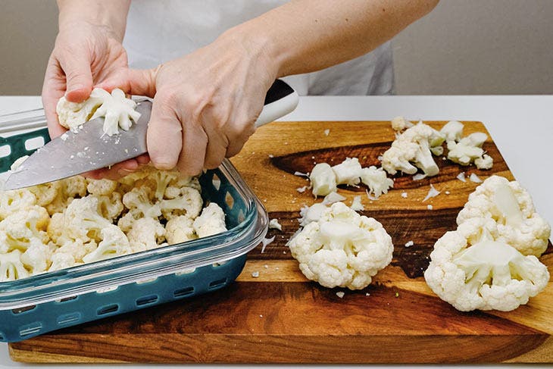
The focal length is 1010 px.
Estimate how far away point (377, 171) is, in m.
1.099
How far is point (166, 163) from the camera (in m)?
0.933
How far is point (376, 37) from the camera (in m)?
1.068
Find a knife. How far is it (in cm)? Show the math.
Pixel: (117, 145)
Edges: (4, 184), (297, 93)
Size in the image = sqrt((297 - 4)^2 + (184 - 93)^2) = 307 px
Physical size: about 28.0 cm
Distance = focal length * physical size / size in the image = 1010 * 28.0 / 307 = 92.1 cm
